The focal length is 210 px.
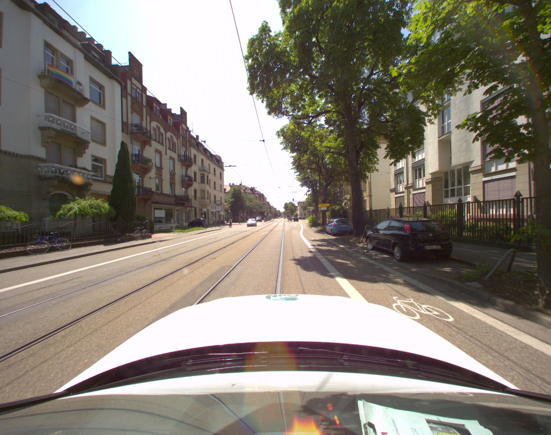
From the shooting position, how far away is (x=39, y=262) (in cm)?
745

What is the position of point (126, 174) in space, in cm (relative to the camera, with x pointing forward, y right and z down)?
(1564, -1159, -315)

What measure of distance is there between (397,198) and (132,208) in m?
29.0

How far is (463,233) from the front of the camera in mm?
12730

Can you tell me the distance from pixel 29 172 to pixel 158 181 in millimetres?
15116

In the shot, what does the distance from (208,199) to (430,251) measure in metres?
42.4

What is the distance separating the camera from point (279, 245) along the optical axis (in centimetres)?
1120

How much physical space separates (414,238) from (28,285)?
10.6 metres

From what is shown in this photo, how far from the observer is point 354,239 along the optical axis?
11.9 meters

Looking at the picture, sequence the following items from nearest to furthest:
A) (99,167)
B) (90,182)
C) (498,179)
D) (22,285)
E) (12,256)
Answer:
(22,285), (12,256), (498,179), (90,182), (99,167)

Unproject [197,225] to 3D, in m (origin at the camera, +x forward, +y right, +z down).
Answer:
(32.47, -12.96, 1.46)

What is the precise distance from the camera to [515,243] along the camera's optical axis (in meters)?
7.99

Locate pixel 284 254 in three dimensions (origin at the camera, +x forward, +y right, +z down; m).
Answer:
(8.44, 0.22, 1.53)

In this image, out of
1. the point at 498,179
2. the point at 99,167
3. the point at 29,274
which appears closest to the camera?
the point at 29,274

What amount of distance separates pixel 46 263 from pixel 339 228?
1613 cm

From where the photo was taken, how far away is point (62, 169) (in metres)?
14.8

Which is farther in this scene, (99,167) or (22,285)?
(99,167)

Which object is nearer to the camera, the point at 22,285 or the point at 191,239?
the point at 22,285

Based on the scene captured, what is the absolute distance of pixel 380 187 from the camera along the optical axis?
3569 cm

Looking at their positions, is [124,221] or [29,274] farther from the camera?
[124,221]

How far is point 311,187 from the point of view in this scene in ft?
104

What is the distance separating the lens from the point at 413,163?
23.2 metres

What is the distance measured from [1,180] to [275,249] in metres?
17.5
